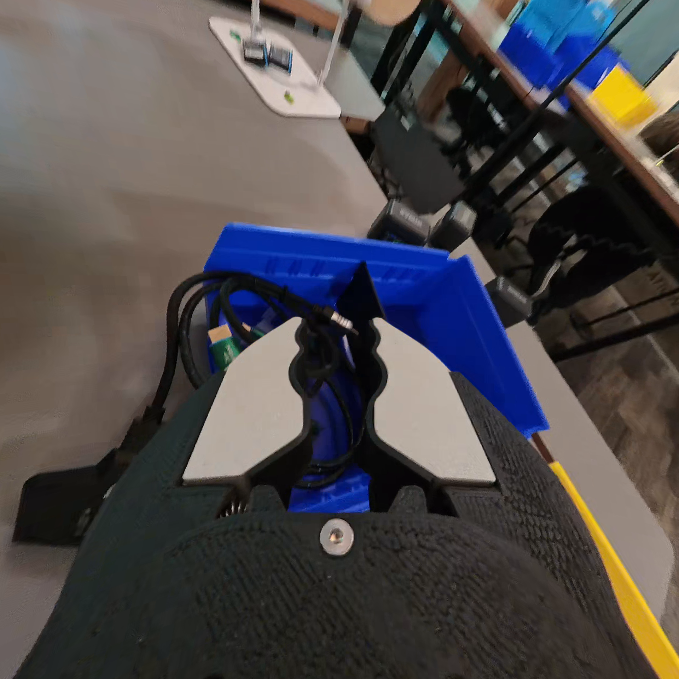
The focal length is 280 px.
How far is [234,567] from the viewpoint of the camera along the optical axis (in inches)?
1.81

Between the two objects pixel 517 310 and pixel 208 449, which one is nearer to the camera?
pixel 208 449

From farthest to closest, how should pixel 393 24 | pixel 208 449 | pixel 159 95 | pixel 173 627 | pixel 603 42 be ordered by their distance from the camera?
pixel 603 42 → pixel 393 24 → pixel 159 95 → pixel 208 449 → pixel 173 627

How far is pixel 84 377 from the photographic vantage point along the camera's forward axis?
223mm

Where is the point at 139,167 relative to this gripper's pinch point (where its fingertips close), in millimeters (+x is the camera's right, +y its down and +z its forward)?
(-223, -184, 174)

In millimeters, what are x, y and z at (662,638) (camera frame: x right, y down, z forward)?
(268, 248, 236)

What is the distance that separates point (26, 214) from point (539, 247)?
92.57 inches

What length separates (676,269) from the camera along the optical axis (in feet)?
3.61

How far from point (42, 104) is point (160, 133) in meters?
0.10

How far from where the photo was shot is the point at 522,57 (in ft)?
4.38

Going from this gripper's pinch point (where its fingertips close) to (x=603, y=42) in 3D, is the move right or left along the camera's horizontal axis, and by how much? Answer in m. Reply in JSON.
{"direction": "right", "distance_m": 0.951}

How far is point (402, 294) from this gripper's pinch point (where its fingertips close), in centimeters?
25.6

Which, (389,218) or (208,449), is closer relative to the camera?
(208,449)

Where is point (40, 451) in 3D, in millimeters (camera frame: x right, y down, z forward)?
(-206, 77, 196)

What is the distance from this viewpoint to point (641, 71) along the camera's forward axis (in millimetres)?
2392

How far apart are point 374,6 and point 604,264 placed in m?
1.76

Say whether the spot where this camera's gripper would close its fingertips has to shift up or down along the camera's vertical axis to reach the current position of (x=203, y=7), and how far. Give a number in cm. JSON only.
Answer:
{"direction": "up", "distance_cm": 57.6}

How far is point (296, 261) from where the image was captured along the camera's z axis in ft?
0.88

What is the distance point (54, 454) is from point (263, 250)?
0.21 m

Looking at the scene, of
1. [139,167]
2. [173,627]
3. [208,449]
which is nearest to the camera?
[173,627]

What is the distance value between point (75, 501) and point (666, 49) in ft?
13.95

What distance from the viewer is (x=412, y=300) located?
40.3cm

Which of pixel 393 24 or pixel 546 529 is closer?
pixel 546 529

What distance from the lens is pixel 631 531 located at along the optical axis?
0.43 metres

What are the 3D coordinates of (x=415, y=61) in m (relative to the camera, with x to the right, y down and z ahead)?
(0.522, -1.901, 1.950)

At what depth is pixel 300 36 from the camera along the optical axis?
2.017 ft

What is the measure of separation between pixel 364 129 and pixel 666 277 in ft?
11.99
